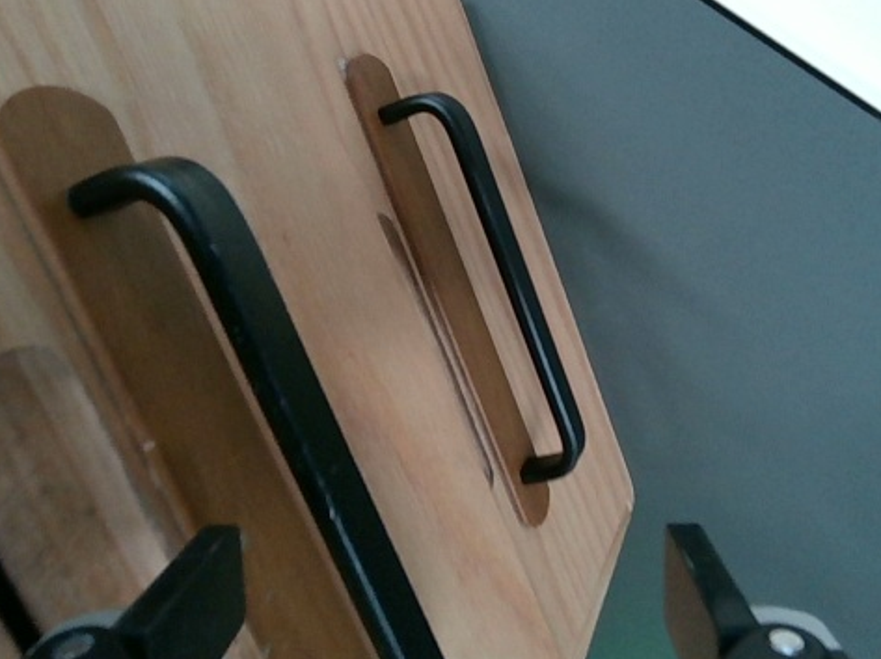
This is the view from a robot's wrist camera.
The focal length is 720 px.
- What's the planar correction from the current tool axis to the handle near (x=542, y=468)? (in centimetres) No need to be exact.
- Right 3 centimetres, down 4 centimetres.
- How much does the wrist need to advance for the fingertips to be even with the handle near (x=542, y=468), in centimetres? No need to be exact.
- 15 centimetres.
